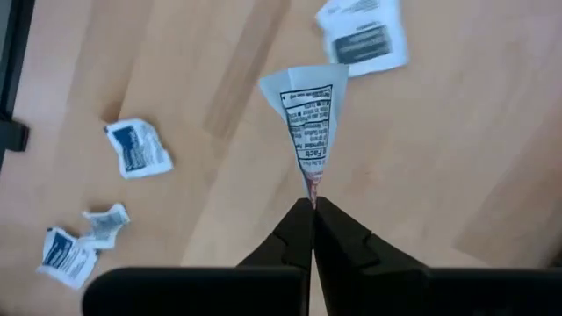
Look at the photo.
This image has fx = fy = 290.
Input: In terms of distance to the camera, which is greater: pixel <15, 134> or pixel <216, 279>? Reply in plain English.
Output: It would be pixel <15, 134>.
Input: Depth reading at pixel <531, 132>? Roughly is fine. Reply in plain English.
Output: 19 cm, roughly.
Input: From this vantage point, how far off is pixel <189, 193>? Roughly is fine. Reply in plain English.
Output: 23 cm from the camera.
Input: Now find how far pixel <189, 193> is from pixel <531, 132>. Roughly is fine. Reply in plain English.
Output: About 25 cm.
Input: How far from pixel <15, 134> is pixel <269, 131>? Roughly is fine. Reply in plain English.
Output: Close to 22 cm.
